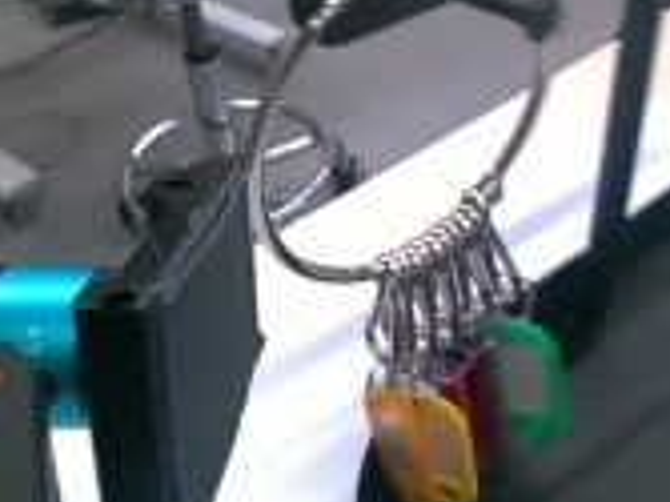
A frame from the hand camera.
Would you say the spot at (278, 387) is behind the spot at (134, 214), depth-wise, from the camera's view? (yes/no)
No.
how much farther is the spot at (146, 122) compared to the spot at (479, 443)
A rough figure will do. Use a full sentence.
The spot at (146, 122) is more remote from the camera than the spot at (479, 443) by 1.37 m.
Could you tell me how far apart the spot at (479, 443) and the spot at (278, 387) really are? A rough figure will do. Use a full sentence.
The distance separating the spot at (479, 443) and the spot at (278, 387) is roughly 0.09 m.
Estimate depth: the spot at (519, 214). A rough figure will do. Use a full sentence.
The spot at (519, 214) is at a depth of 0.40 m.
